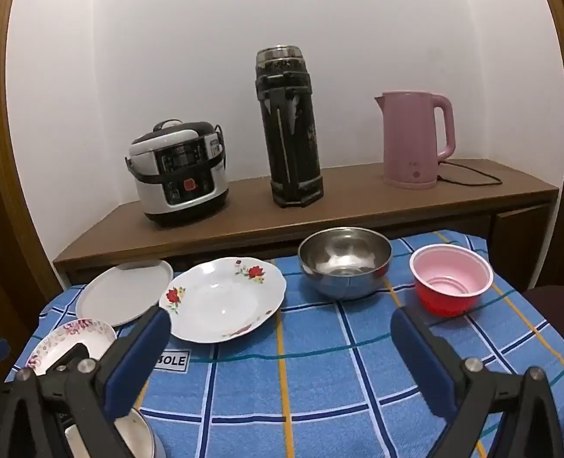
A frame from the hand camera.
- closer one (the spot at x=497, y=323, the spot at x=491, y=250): the spot at x=497, y=323
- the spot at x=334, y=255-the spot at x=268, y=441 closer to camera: the spot at x=268, y=441
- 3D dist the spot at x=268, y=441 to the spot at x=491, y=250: 647mm
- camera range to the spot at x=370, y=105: 747mm
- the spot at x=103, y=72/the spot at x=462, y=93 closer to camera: the spot at x=103, y=72
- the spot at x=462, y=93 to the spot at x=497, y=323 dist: 890mm
